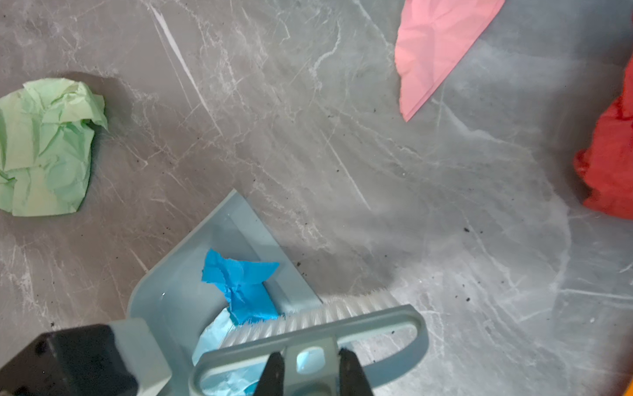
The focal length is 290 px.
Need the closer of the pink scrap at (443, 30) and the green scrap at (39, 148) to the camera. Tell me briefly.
The pink scrap, by the look of it.

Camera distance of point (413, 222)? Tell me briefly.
About 19.3cm from the camera.

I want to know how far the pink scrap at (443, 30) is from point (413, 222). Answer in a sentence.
My estimate is 12.1cm.

